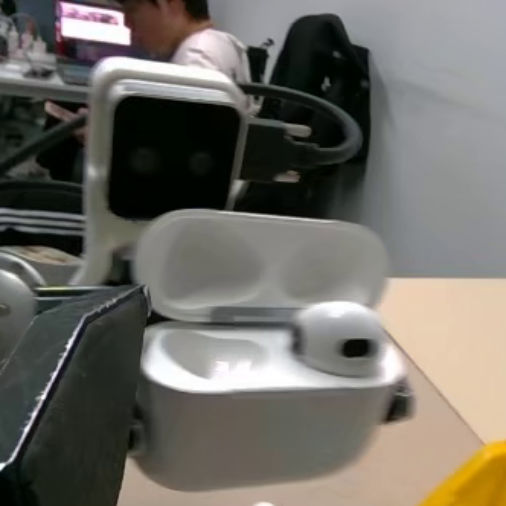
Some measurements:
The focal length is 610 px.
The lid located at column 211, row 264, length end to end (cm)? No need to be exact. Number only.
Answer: 7
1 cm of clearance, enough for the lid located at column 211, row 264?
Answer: no
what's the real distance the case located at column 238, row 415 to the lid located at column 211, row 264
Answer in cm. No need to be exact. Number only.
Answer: 5
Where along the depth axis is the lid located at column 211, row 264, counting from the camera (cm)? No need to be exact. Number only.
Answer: 16
